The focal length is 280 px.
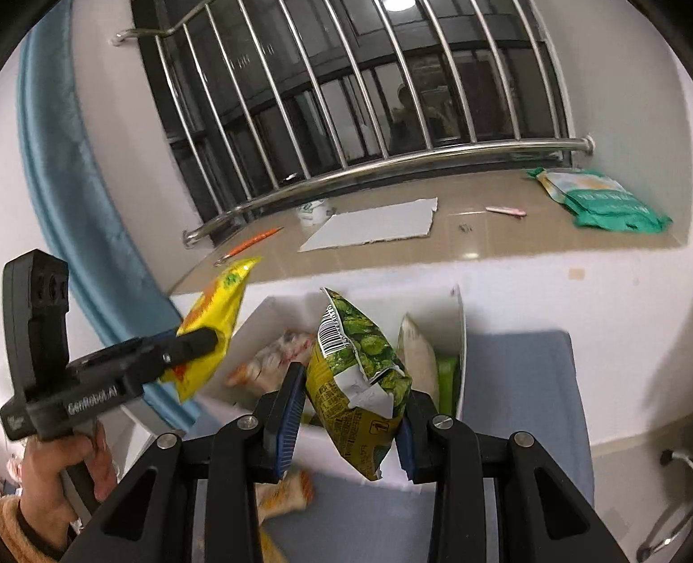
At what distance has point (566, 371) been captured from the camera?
262 millimetres

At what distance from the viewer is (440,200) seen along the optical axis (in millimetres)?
574

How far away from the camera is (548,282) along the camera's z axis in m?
0.315

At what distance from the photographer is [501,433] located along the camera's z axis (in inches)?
9.31

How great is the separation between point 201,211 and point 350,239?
0.630 m

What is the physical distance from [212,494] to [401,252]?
1.321ft

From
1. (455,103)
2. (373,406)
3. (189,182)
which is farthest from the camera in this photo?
(189,182)

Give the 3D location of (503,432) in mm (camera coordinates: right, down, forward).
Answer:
(177, 165, 237)

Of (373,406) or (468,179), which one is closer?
(373,406)

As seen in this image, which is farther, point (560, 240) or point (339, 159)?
point (339, 159)

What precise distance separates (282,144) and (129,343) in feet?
2.668

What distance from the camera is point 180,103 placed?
679 mm

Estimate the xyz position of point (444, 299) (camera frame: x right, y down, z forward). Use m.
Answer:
(0.118, 0.021, 0.318)

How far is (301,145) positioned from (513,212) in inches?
26.31

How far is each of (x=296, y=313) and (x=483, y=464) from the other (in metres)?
0.379

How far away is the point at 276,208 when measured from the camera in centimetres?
104.6

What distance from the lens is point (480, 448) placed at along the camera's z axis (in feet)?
0.213

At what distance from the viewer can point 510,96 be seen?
1.629 feet

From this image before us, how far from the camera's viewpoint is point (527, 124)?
57.8 cm

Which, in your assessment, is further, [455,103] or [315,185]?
[315,185]

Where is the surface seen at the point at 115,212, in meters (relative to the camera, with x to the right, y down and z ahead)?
(-0.560, -0.181, 0.480)

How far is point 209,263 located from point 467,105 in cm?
84.7

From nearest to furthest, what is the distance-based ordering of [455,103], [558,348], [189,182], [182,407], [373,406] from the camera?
[373,406] → [558,348] → [455,103] → [182,407] → [189,182]
